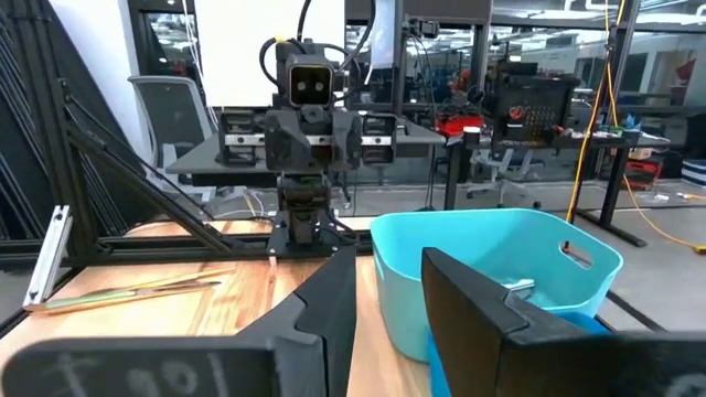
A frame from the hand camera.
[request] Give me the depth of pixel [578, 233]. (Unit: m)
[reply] 0.469 m
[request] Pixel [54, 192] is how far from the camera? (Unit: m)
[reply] 0.547 m
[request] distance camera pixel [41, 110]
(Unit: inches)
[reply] 19.9 in
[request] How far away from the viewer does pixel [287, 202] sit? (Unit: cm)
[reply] 59.6 cm
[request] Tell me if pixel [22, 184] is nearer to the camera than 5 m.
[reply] yep
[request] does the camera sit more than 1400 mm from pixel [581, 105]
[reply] yep
